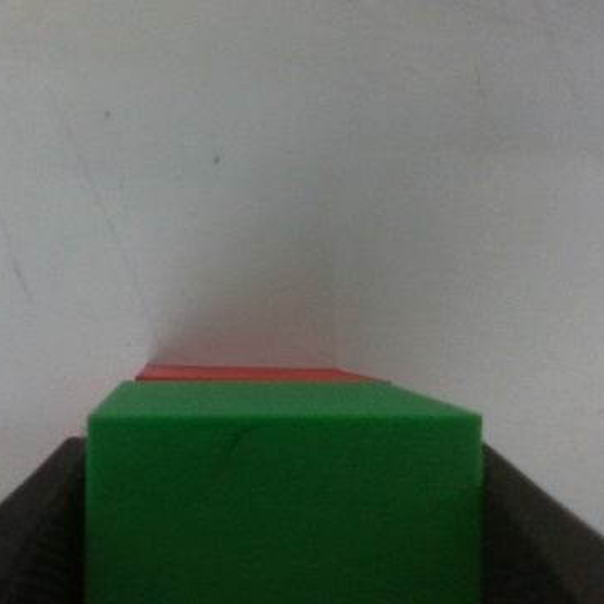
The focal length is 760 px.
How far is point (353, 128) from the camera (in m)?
0.20
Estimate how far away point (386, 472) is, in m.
0.10
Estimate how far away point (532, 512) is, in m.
0.09
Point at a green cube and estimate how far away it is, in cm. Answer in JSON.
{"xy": [286, 492], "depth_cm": 9.9}
